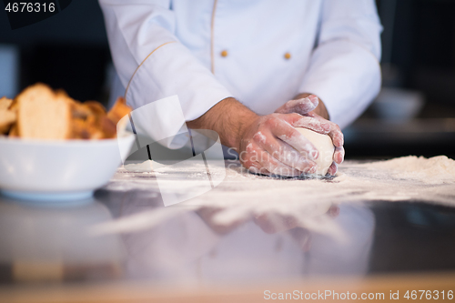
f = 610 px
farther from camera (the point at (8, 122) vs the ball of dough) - The ball of dough.
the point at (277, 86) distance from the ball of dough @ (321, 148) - 41 cm.
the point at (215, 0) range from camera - 135 cm.
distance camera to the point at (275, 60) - 142 cm.
